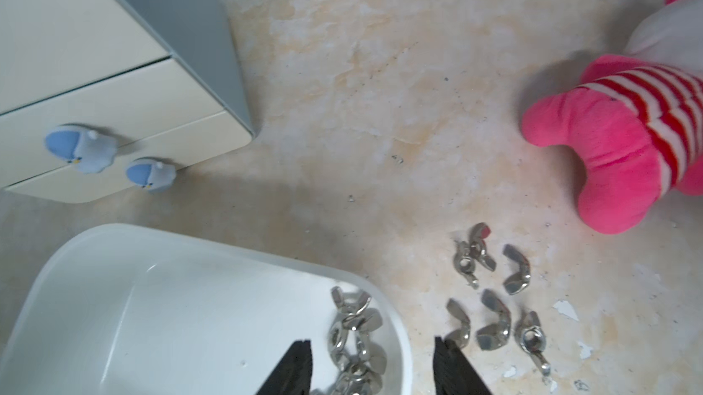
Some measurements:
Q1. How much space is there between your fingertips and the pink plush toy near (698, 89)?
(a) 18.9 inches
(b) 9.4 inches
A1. b

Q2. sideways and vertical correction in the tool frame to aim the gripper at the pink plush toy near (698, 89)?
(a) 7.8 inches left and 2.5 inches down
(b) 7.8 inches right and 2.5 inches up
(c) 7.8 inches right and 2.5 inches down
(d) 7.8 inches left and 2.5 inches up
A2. b

